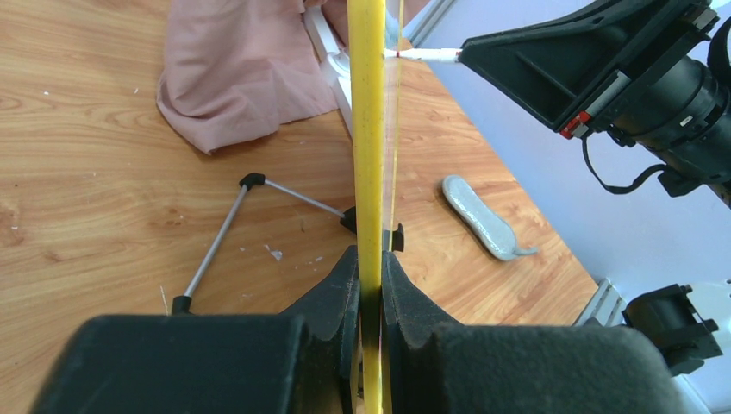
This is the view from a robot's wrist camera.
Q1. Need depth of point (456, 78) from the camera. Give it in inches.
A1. About 36.1 in.

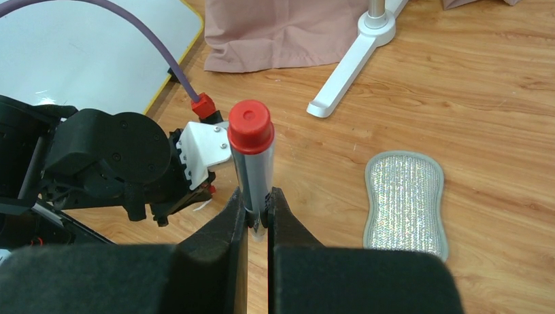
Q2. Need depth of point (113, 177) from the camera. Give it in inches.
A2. About 8.2 in.

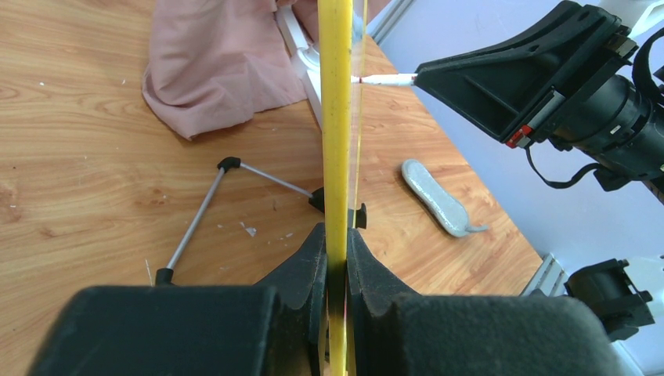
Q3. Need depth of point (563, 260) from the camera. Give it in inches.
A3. About 29.4 in.

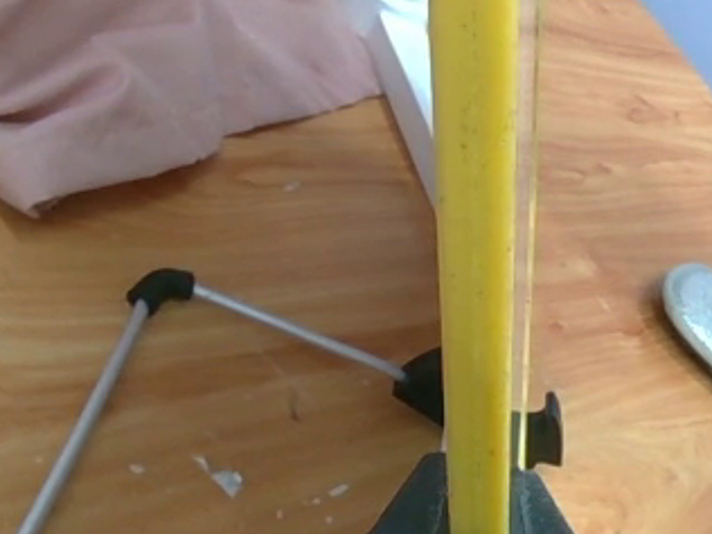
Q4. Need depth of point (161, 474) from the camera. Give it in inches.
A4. About 12.1 in.

